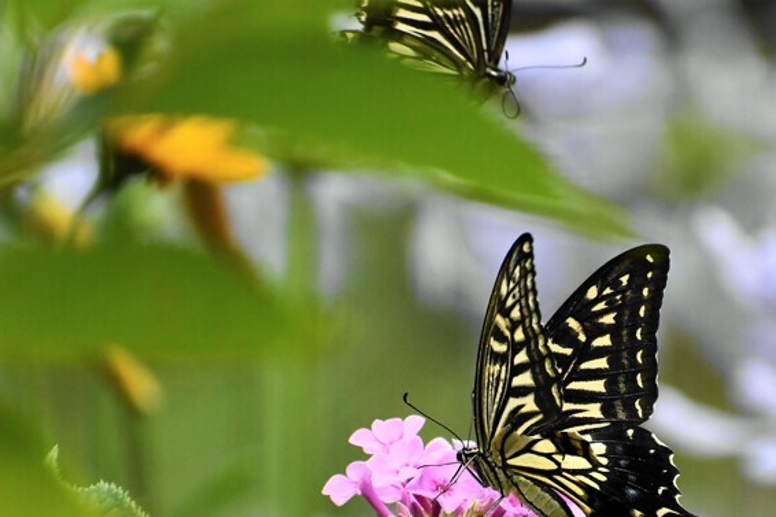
Of point (425, 502) and the green leaf located at (351, 129), the lower depth value goes to the green leaf located at (351, 129).
The estimated depth of point (364, 65) from the camera is 9.5in.
From the viewpoint of this photo, point (557, 429) is 18.2in away.
From where the picture was taken, point (494, 361) is about 18.2in away.
The real-world distance between the green leaf located at (351, 129) and point (364, 65) is approximately 0.3in.
From point (557, 429) to point (425, 502) it is 3.2in.
